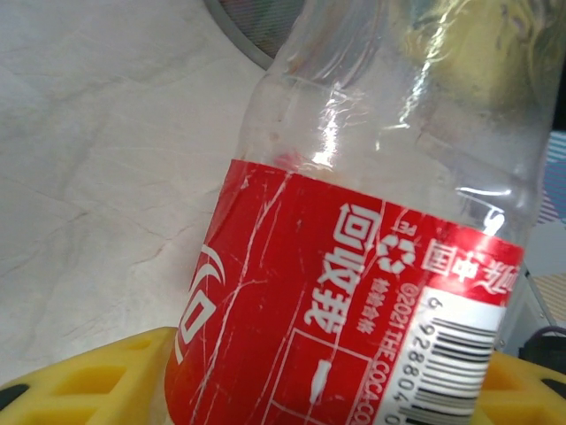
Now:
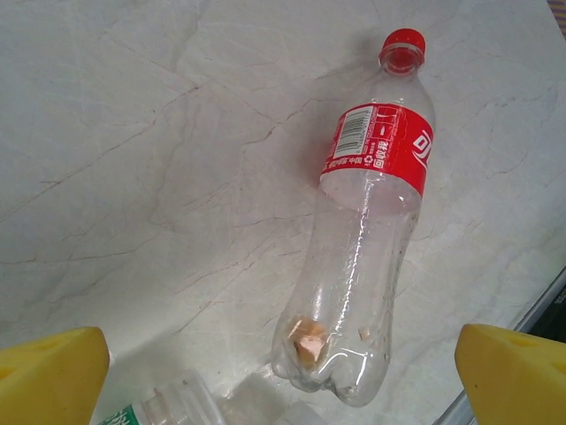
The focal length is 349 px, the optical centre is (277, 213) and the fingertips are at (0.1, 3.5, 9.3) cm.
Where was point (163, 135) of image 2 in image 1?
[45, 266]
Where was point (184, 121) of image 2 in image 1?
[69, 249]
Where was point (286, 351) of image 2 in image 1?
out of view
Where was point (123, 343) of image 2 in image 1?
out of view
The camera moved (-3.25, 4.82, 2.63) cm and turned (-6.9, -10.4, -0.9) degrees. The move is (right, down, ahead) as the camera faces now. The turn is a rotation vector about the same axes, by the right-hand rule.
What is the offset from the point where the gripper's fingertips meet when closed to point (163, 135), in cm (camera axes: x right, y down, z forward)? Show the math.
Same point in image 1: (45, 266)
Lens distortion: small
With the camera's turn undone = (45, 266) rotated by (6.9, 10.4, 0.9) degrees = (129, 218)
Parallax in y = 218 − 135 = 83 px
Pixels from centre = 218 − 213 = 5 px
Depth = (focal length × move down − pixels from centre × move ahead) ÷ parallax = (349 × 4.82 − 5 × 2.63) ÷ 83 = (1682.18 − 13.15) ÷ 83 = 1669.03 ÷ 83 = 20.1 cm
Right of the camera = (x − centre x) × depth ÷ focal length = (163 − 277) × 20.1 ÷ 349 = -6.6 cm
Down from the camera = (y − centre y) × depth ÷ focal length = (135 − 213) × 20.1 ÷ 349 = -4.5 cm
Offset = (right, down, depth) − fingertips = (-6.6, -4.5, 20.1) − (0.1, 3.5, 9.3) = (-6.7, -8.0, 10.8) cm
Between the fingers? no
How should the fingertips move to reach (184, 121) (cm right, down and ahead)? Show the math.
Same point in image 1: (69, 249)
Lens distortion: small
With the camera's turn undone = (69, 249) rotated by (6.9, 10.4, 0.9) degrees = (148, 203)
Parallax in y = 203 − 121 = 82 px
Pixels from centre = 203 − 213 = -10 px
Depth = (focal length × move down − pixels from centre × move ahead) ÷ parallax = (349 × 4.82 − (-10) × 2.63) ÷ 82 = (1682.18 − (-26.3)) ÷ 82 = 1708.48 ÷ 82 = 20.8 cm
Right of the camera = (x − centre x) × depth ÷ focal length = (184 − 277) × 20.8 ÷ 349 = -5.5 cm
Down from the camera = (y − centre y) × depth ÷ focal length = (121 − 213) × 20.8 ÷ 349 = -5.5 cm
Offset = (right, down, depth) − fingertips = (-5.5, -5.5, 20.8) − (0.1, 3.5, 9.3) = (-5.6, -9.0, 11.5) cm
Between the fingers? no
